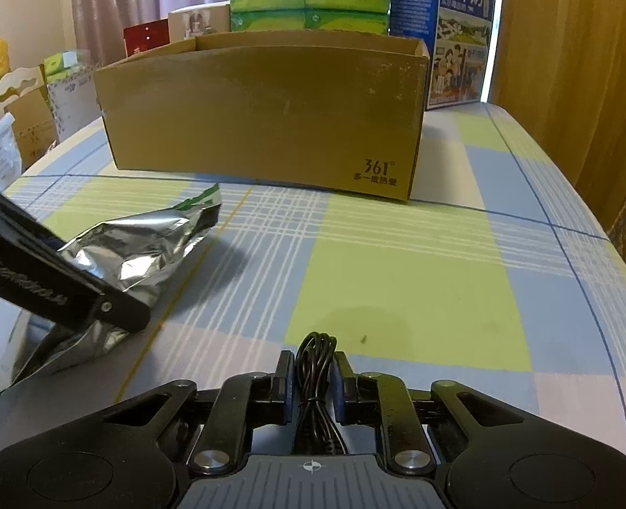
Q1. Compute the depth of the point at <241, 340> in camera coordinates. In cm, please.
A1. 18.1 centimetres.

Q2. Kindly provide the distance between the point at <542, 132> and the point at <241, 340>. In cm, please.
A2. 75.6 centimetres.

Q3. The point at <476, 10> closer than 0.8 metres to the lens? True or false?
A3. True.

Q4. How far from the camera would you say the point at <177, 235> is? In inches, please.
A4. 7.5 inches.

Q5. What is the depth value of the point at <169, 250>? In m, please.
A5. 0.187 metres.

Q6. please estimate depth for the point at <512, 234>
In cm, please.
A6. 26.0 centimetres.

